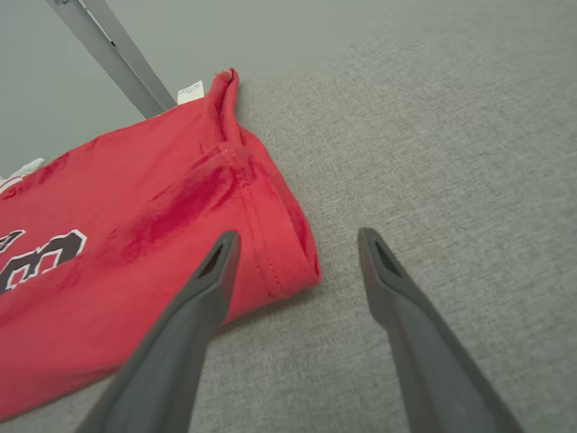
Report the depth value at the spot at <386, 122>. 172 mm
What's the spatial distance between the spot at <386, 122> and the spot at <211, 98>? 134 mm
In this image, is the spot at <211, 98> over 100 mm away from the camera? True or false? true
How much extra distance from the camera does the spot at <81, 42> have compared with the spot at <381, 175>? 343 mm
Compute the depth of the spot at <446, 32> in camera coordinates. 216 mm
What's the distance from my viewpoint to the spot at <259, 353>? 118 mm
